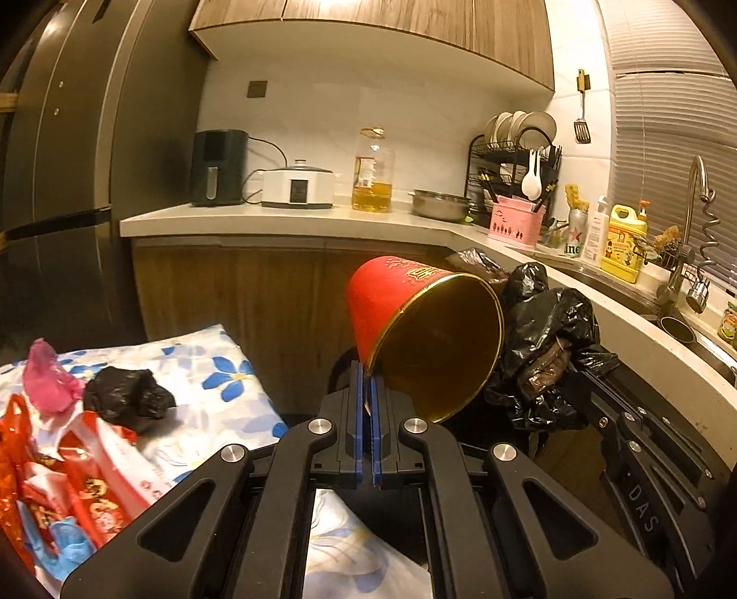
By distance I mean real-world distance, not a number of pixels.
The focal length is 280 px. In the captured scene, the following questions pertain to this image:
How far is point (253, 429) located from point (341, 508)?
134 mm

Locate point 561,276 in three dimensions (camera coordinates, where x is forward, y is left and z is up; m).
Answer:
(0.413, -0.343, 0.044)

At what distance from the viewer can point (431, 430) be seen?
2.95 inches

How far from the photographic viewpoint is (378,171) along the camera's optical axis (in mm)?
1016

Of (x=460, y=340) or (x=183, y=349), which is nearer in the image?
(x=460, y=340)

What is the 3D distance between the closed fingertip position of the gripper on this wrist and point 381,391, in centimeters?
3.5

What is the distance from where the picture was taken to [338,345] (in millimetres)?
882

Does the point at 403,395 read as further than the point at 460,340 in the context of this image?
No

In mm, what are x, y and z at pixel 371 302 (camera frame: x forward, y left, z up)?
(131, -2, 0)

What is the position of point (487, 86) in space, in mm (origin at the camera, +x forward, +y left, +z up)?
(1026, -605, 1075)

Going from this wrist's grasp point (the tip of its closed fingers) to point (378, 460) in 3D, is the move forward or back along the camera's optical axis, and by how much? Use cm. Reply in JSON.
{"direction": "back", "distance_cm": 6.1}

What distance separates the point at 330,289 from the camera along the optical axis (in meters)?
0.80

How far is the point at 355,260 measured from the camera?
78.6 centimetres

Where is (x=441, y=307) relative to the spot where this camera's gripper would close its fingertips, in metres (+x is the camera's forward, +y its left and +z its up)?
(0.015, -0.039, 0.032)

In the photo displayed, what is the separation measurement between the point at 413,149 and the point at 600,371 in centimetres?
131.6

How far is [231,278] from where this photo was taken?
73.9cm

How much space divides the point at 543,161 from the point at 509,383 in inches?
45.72

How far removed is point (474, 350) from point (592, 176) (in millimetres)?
1105

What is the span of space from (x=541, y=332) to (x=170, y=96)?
1.24 m

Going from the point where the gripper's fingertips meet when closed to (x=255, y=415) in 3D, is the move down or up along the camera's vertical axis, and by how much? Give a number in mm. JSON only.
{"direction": "down", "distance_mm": 99}

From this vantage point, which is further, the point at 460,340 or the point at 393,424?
the point at 460,340

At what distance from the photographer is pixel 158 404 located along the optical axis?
8.50 inches

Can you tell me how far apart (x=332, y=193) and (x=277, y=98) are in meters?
0.58

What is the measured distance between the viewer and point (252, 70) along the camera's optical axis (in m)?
0.91

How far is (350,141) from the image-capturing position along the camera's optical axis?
1138mm

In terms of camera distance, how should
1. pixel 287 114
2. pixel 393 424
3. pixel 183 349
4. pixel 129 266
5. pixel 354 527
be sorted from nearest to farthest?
pixel 393 424
pixel 354 527
pixel 183 349
pixel 129 266
pixel 287 114

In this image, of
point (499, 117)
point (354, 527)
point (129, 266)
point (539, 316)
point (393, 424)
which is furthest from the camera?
point (499, 117)
